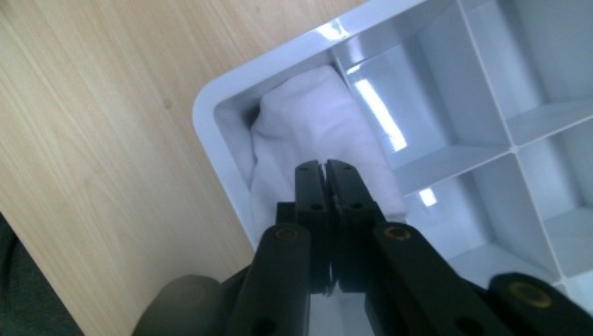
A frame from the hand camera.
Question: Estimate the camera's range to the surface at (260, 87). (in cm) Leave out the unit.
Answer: 12.8

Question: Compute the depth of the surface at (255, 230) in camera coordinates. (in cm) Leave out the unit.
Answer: 12.2

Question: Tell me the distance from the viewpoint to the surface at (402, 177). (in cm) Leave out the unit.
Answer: 18.0

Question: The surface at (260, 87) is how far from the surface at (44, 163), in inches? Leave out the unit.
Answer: 7.3

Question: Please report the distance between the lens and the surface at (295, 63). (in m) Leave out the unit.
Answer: 0.118

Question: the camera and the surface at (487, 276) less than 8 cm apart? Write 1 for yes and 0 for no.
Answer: 0

